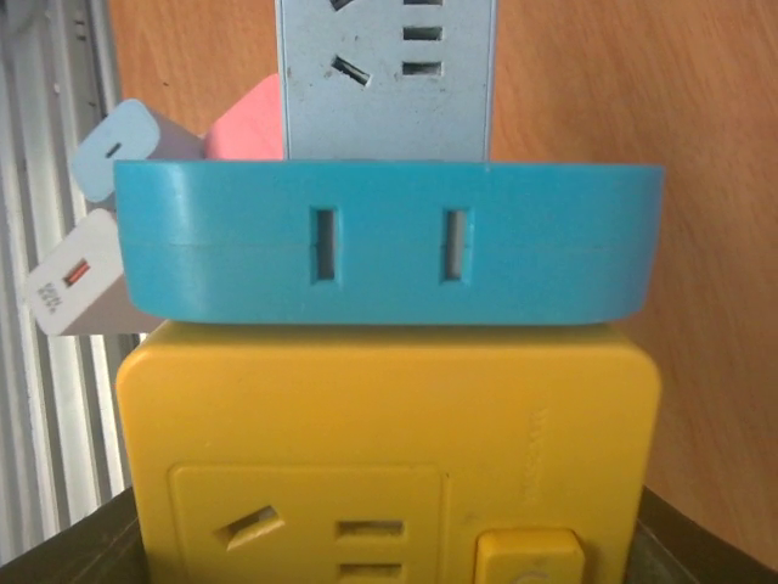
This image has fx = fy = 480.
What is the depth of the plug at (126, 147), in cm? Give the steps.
True size ≈ 4.6 cm
Opposite edges: (73, 175), (174, 124)
Size in pixels = √((174 - 73)² + (175 - 124)²) = 113 px
Depth = focal length × true size / size in pixels = 480 × 4.6 / 113 = 19.5 cm
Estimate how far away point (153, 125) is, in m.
0.18
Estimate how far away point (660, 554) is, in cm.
5.4
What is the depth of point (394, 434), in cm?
5.1
